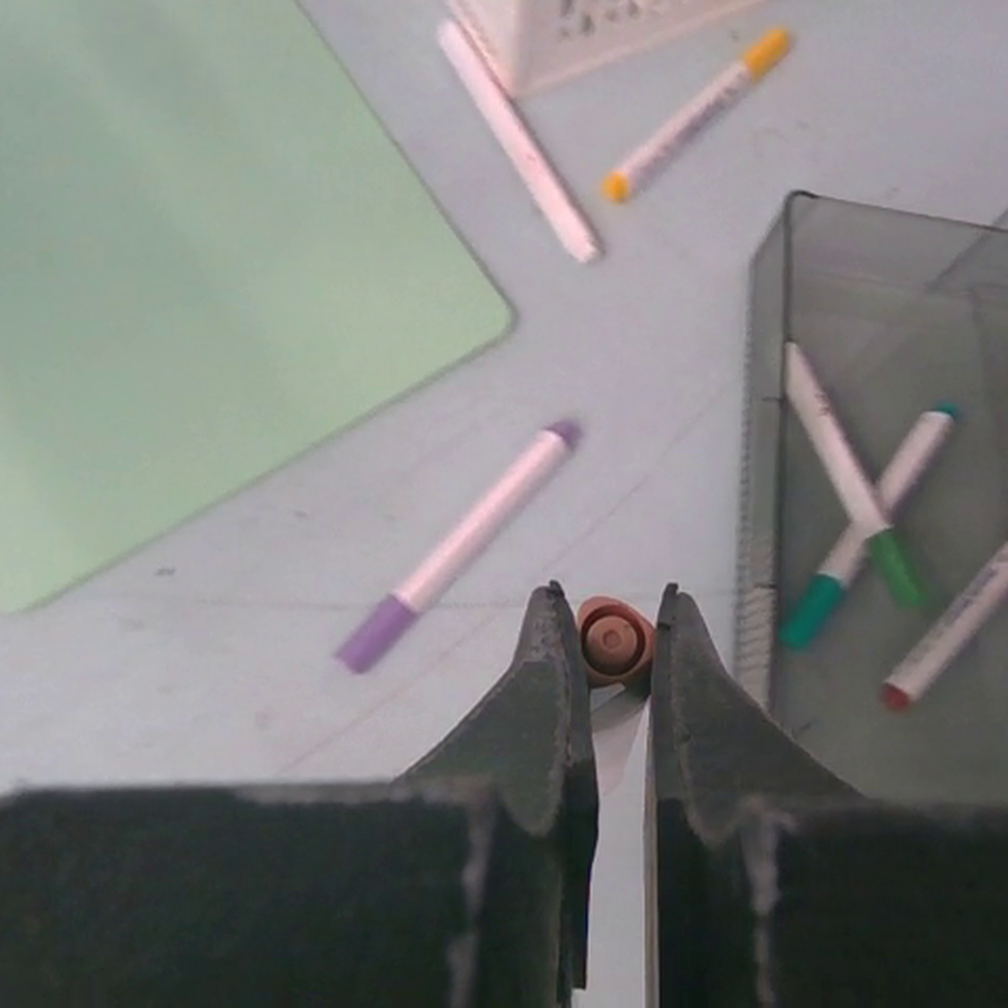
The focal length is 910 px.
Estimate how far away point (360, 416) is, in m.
0.352
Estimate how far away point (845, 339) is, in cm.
39.6
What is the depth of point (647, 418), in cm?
37.3
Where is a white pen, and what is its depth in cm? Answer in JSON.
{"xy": [492, 103], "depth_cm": 38.4}
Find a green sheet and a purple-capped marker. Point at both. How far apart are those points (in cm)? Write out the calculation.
Green sheet: pixel (127, 263), depth ≈ 34.9 cm
Purple-capped marker: pixel (418, 593), depth ≈ 33.6 cm
Gap across the image ≈ 17.2 cm
Depth gap = 34.9 - 33.6 = 1.3 cm
Straight-line distance = sqrt(gap across the image^2 + depth gap^2) = sqrt(17.2^2 + 1.3^2) = 17.2 cm
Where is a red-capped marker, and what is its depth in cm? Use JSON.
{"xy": [956, 628], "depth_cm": 35.6}
